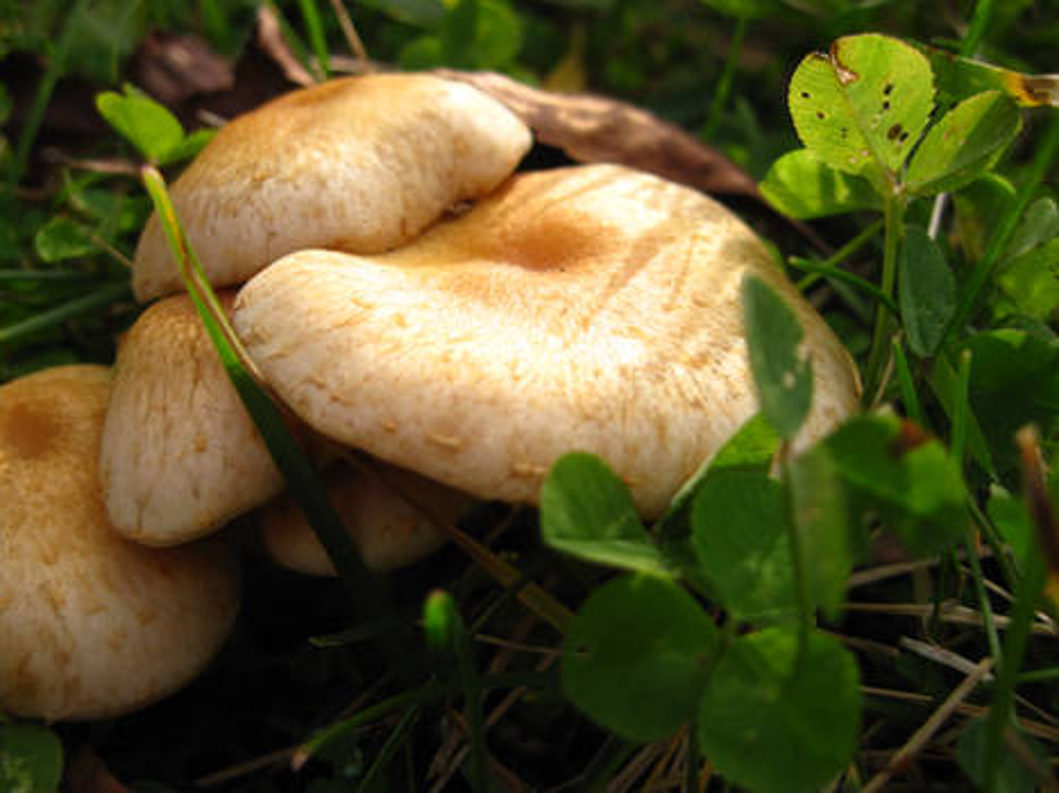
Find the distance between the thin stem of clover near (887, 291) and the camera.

12.3 cm

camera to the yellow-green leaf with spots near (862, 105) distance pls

11.7 cm

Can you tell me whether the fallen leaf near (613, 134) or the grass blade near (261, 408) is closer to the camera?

The grass blade

